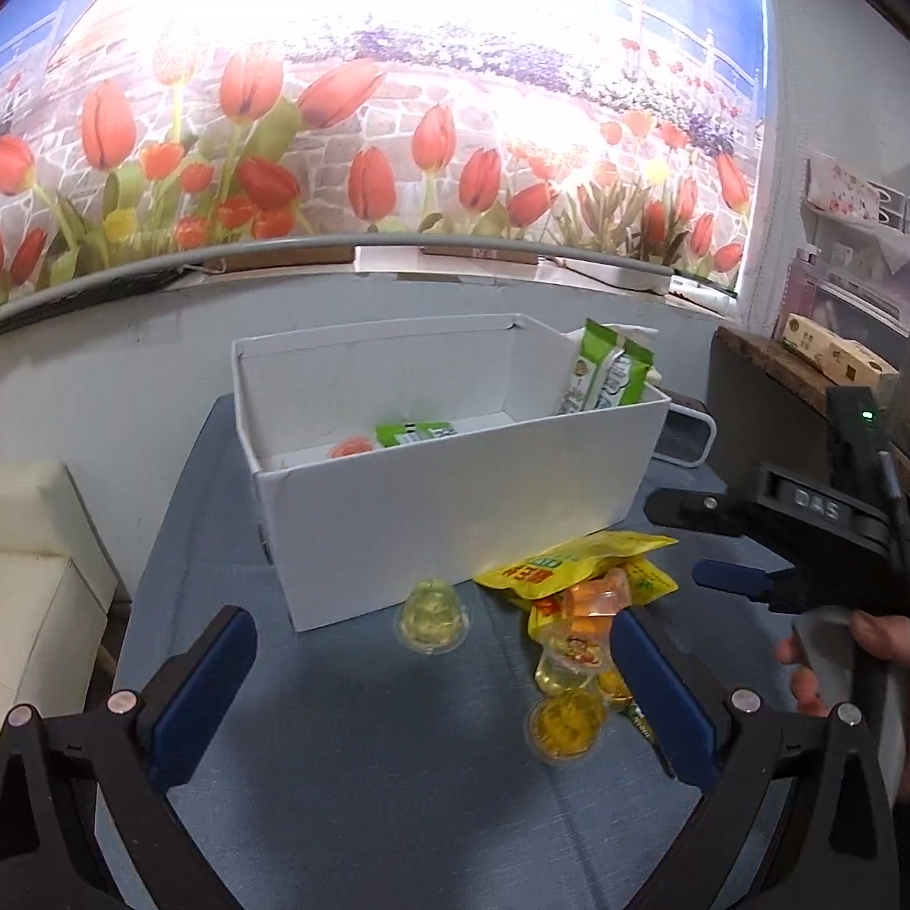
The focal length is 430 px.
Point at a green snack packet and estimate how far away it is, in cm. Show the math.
Pixel: (383, 431)
Edges: (377, 436), (454, 430)
Size in the image = sqrt((454 - 377)**2 + (436 - 430)**2) = 77 px
Actual size ~ 7.8 cm
Distance = focal length * actual size / size in the image = 430 * 7.8 / 77 = 43.6 cm
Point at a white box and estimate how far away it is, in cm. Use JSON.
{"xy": [523, 481], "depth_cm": 25.2}
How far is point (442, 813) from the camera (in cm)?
16.6
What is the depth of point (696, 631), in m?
0.260
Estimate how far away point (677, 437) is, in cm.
41.9
